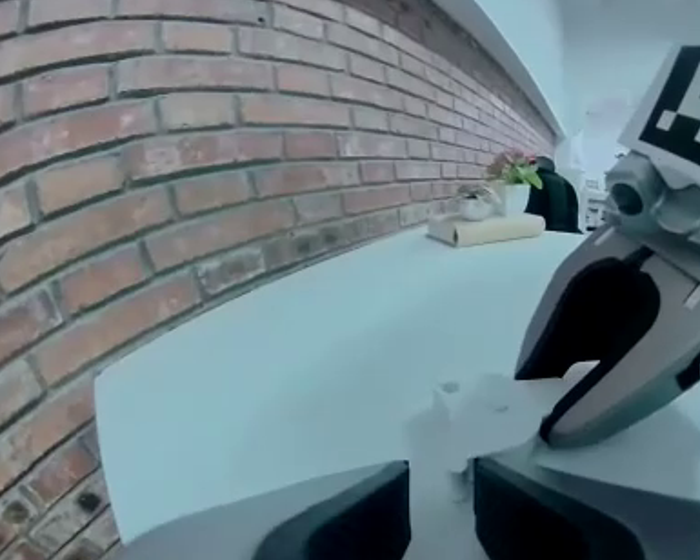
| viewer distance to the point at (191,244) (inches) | 15.3 |
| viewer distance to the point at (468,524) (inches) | 3.2 |
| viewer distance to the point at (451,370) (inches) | 7.2 |
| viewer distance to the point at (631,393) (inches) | 2.5 |
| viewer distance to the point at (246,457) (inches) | 5.8 |
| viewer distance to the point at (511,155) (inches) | 19.3 |
